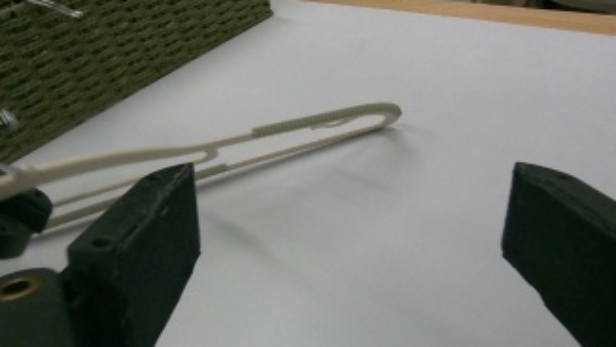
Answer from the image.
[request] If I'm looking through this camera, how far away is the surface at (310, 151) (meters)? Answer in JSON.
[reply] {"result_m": 0.314}
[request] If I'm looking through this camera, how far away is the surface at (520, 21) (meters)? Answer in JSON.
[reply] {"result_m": 0.454}
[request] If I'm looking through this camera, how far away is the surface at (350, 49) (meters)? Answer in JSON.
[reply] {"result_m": 0.435}
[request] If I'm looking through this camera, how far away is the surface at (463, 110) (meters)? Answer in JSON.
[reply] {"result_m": 0.319}
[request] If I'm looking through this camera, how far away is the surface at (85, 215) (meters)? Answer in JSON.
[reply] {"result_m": 0.302}
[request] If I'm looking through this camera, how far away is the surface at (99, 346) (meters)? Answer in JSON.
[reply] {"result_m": 0.070}
